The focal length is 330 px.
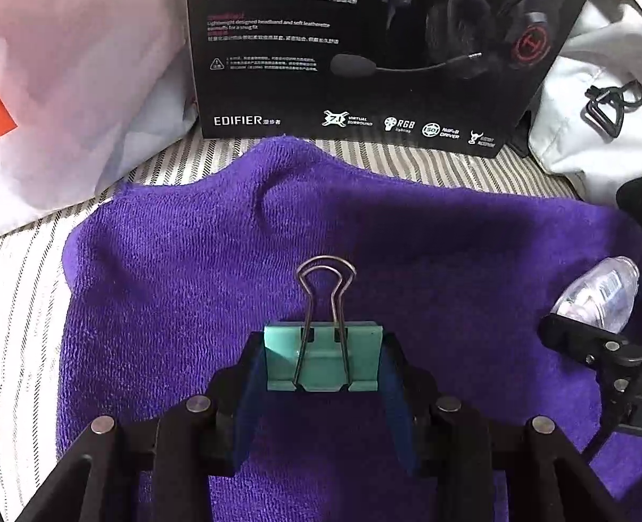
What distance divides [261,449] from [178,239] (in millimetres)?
85

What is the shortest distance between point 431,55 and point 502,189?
0.349 ft

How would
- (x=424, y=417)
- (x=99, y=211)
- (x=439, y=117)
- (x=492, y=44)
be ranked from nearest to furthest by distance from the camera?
(x=424, y=417), (x=99, y=211), (x=492, y=44), (x=439, y=117)

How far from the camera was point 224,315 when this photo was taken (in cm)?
12.4

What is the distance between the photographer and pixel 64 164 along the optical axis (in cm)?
11.4

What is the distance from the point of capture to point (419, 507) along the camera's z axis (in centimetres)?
9.9

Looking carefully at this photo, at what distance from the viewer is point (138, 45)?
10.7 cm

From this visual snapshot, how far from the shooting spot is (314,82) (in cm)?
15.5

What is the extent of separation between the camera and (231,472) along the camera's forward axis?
62mm

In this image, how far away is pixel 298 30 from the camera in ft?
0.42

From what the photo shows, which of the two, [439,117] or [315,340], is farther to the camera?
[439,117]

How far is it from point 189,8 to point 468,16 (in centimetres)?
13.5

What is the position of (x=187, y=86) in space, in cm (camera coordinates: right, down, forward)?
(-7.6, -9.8, 15.5)

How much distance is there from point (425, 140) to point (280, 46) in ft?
0.36

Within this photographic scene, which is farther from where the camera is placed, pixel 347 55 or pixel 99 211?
pixel 347 55

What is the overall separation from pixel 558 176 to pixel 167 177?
296 millimetres

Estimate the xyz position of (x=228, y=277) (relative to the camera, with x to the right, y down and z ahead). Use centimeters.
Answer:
(-3.6, 0.7, 12.5)

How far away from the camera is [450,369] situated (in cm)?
12.9

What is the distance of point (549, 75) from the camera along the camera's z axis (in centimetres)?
16.2

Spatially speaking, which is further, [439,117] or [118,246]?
[439,117]

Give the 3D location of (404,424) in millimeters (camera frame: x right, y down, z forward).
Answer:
(22, 42, 75)

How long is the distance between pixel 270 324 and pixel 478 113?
17.8cm

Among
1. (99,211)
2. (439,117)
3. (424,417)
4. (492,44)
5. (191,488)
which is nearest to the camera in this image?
(191,488)
